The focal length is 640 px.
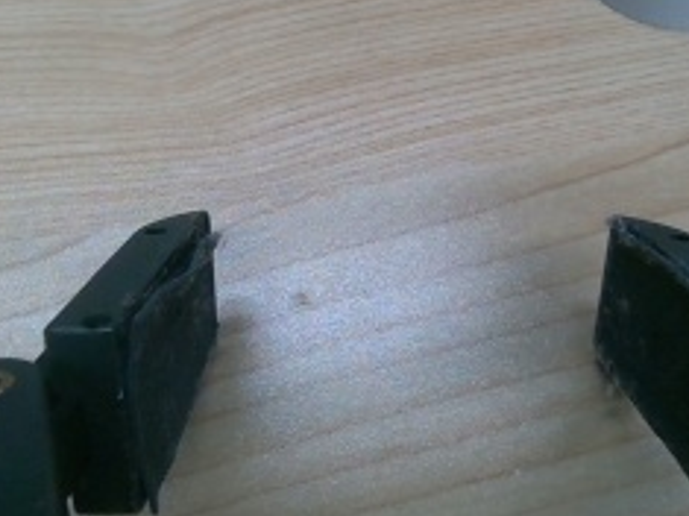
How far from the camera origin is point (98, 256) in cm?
11.3

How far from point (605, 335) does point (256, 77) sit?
0.084 meters

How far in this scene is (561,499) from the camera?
96 millimetres

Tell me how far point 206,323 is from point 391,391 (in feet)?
0.102

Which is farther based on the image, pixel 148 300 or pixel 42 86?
pixel 42 86

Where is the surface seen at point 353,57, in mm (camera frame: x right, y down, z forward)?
(2, -43, 135)

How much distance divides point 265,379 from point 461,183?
52 mm

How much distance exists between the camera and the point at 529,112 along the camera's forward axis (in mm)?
128

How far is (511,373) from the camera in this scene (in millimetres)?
104

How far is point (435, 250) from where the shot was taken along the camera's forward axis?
4.50 inches

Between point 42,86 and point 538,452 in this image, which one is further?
point 42,86

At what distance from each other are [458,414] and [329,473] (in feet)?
0.072

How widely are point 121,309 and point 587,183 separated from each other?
9.1 centimetres

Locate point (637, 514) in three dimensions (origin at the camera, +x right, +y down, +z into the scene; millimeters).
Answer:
(43, 38, 95)

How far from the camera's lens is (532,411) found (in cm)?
10.2

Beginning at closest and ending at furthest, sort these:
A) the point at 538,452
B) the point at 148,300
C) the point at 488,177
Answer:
the point at 148,300
the point at 538,452
the point at 488,177

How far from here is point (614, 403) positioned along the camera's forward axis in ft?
0.336

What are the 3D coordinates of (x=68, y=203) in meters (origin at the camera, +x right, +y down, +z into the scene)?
(-0.052, -0.010, 0.118)

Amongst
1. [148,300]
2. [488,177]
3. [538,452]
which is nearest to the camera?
[148,300]

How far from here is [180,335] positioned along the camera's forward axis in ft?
0.260

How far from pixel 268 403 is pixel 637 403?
0.055m

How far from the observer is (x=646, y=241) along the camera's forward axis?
0.082 metres
